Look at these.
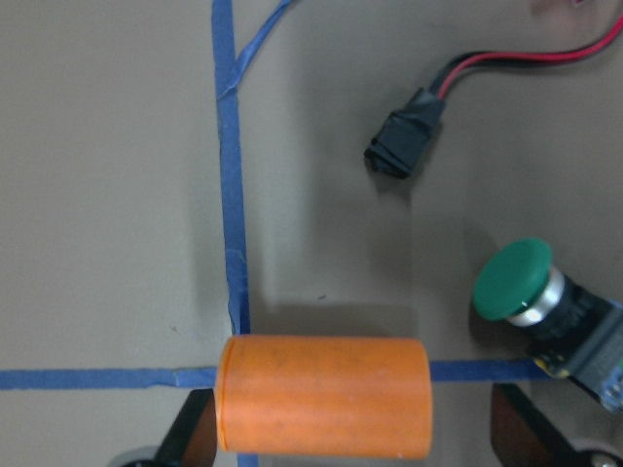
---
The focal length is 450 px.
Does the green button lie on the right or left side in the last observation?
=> right
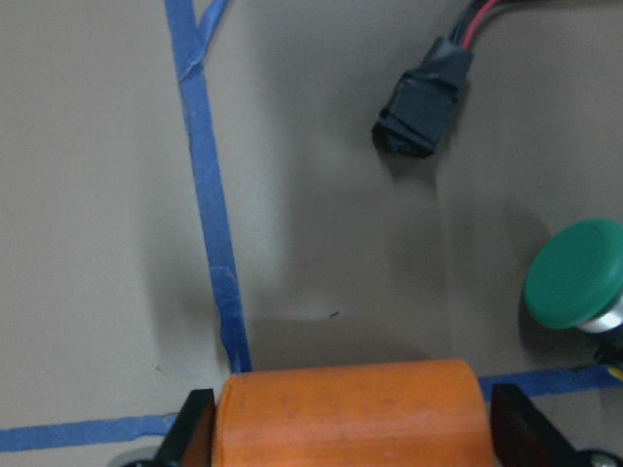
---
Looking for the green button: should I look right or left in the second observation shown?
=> right
